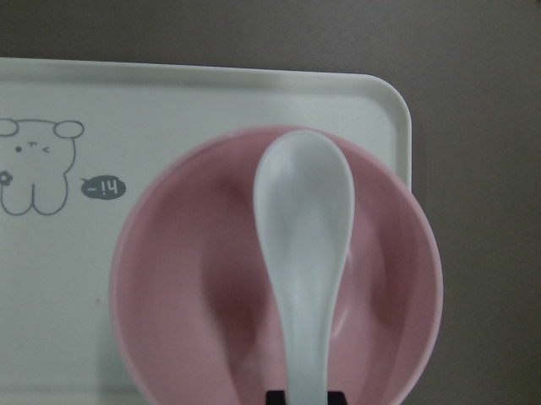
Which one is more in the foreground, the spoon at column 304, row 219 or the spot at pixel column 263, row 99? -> the spoon at column 304, row 219
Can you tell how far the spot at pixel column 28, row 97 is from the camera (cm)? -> 25 centimetres
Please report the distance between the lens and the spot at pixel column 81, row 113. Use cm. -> 26 centimetres
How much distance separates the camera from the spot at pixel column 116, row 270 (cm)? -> 17 centimetres
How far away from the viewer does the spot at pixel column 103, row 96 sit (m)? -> 0.26 metres
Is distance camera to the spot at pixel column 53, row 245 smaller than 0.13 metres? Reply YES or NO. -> NO
